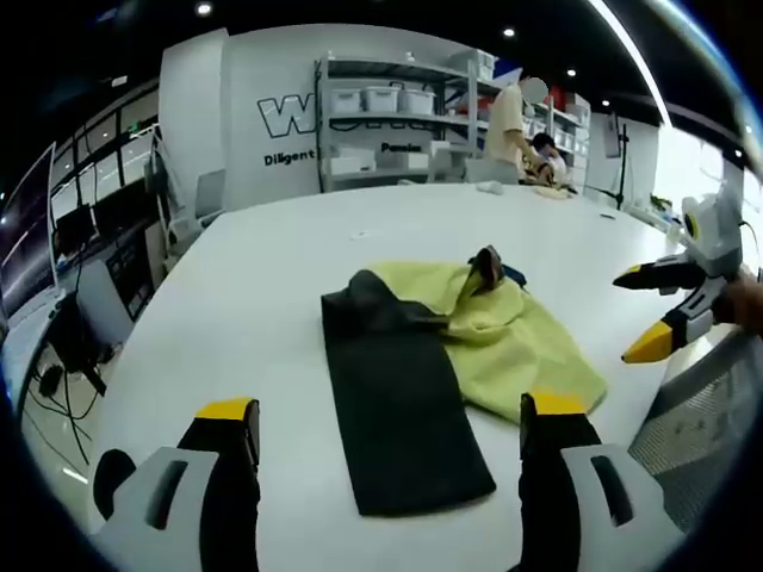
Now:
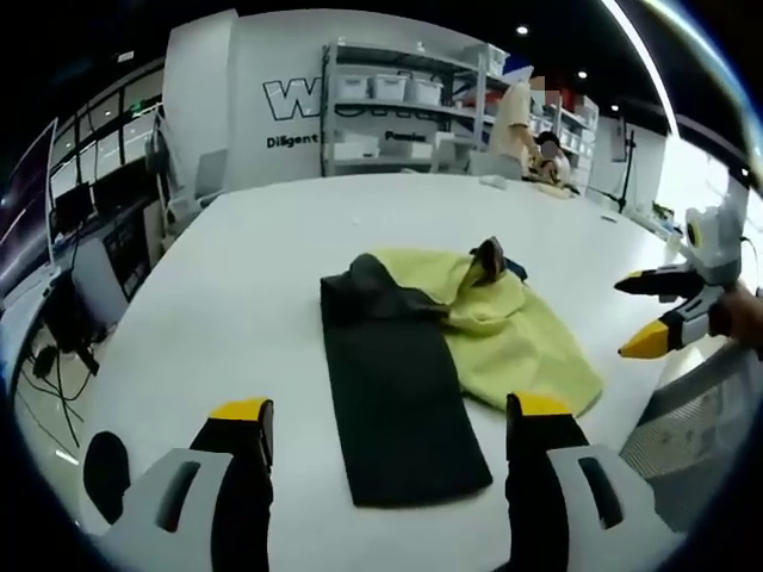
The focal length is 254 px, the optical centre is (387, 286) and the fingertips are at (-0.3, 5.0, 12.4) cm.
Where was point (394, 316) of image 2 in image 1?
[392, 329]
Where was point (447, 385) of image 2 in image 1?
[448, 395]
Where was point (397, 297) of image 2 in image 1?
[396, 310]
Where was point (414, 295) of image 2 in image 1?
[414, 308]
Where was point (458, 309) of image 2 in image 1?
[457, 319]
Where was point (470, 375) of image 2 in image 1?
[471, 384]
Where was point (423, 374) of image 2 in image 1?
[423, 385]
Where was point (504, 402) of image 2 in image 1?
[514, 405]
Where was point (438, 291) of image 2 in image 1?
[437, 302]
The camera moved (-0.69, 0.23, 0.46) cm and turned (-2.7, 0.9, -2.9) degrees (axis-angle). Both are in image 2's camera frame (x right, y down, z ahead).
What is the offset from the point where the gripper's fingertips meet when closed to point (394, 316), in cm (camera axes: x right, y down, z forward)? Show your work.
Match in image 1: (392, 329)
Lens distortion: small
Corrected for the turn = (392, 329) rotated by (2.7, -0.9, 2.9) degrees = (386, 317)
Shift in x = 386 - 394 = -8 px, too small to triangulate
Estimated depth ~ 26.4 cm
Right of the camera ~ 0.6 cm
Down from the camera ~ 3.2 cm
From the fingertips = (right, down, depth) - fingertips = (0.6, 3.2, 26.4) - (-0.3, 5.0, 12.4) = (0.9, -1.8, 14.0) cm
If I closed now, would that point be between the fingertips? no
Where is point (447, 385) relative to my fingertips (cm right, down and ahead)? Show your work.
Match in image 1: (448, 395)
Lens distortion: small
Corrected for the turn = (448, 395) rotated by (2.7, -0.9, 2.9) degrees = (438, 384)
Shift in x = 438 - 447 = -9 px, too small to triangulate
Estimated depth ~ 20.0 cm
Right of the camera ~ 5.1 cm
Down from the camera ~ 8.5 cm
From the fingertips = (right, down, depth) - fingertips = (5.1, 8.5, 20.0) - (-0.3, 5.0, 12.4) = (5.4, 3.5, 7.6) cm
If I closed now, would that point be between the fingertips? no
